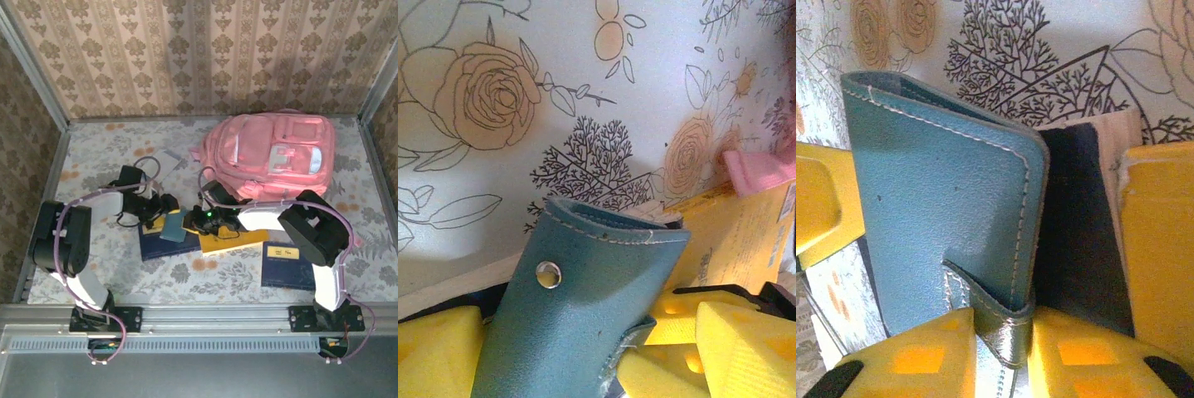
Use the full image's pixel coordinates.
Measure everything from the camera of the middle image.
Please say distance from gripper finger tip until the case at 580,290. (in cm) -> 1.4 cm.
